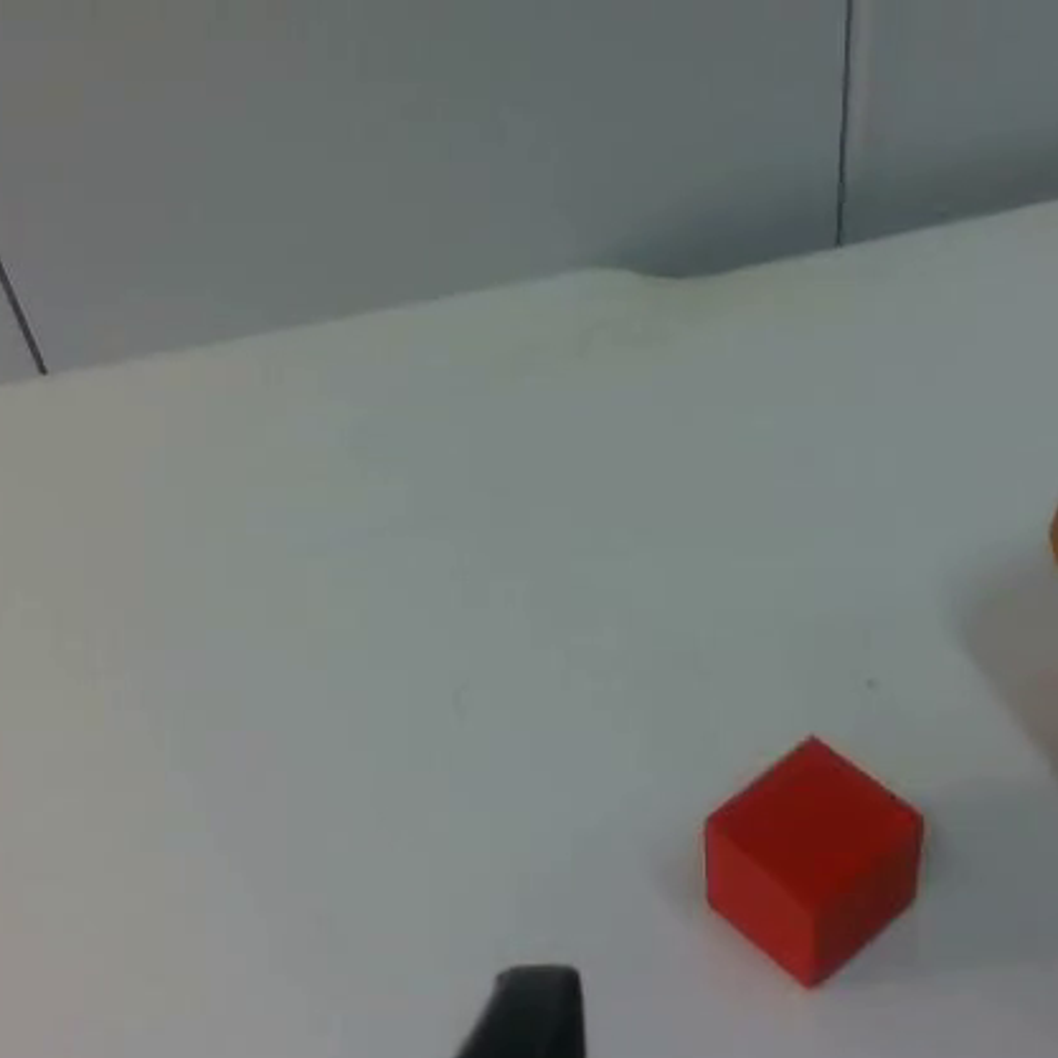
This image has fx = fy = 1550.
1. distance camera the red cube at 815,861
In cm, please. Just the number.
46.3
2. For my lab report, what is the width of the red cube at 815,861 (cm)? Just the number.
6.5
